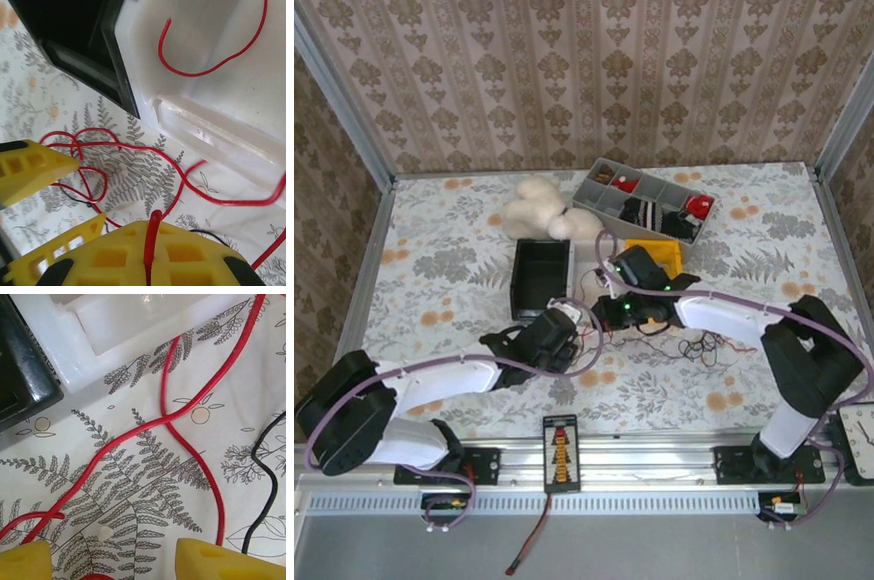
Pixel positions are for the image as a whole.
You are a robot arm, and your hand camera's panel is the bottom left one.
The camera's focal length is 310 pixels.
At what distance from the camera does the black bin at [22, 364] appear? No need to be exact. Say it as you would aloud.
Ten centimetres
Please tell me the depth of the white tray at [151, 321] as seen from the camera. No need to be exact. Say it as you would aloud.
Eleven centimetres
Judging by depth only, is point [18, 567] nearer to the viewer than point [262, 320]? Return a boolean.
True
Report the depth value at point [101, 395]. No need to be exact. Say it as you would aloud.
Fourteen centimetres
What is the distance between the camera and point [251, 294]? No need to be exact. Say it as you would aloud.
Thirteen centimetres
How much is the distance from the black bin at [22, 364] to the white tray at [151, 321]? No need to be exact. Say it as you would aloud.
Five centimetres
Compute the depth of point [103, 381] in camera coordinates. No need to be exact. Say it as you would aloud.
Fifteen centimetres
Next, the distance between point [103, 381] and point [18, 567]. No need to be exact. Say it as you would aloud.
Ten centimetres
